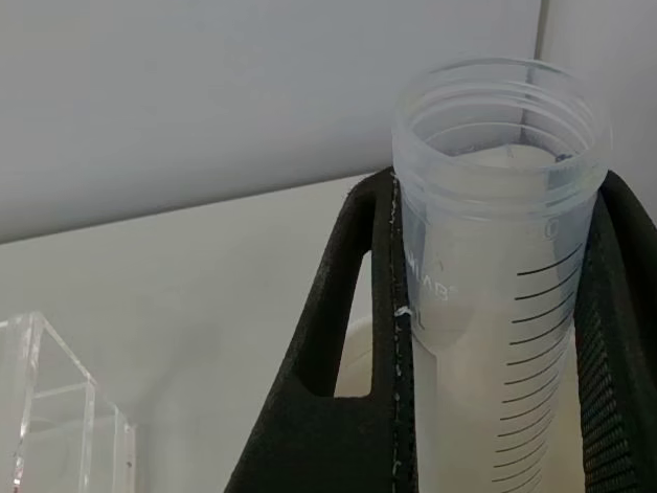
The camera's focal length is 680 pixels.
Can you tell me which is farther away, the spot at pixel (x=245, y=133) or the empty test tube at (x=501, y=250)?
The spot at pixel (x=245, y=133).

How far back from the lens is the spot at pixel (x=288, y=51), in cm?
27.7 centimetres.

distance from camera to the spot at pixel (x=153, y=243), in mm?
306 millimetres.

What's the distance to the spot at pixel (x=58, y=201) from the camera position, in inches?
12.5 inches.

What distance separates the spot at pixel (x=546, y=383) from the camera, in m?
0.126 metres.

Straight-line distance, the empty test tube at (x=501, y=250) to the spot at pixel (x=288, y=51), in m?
0.195 metres.

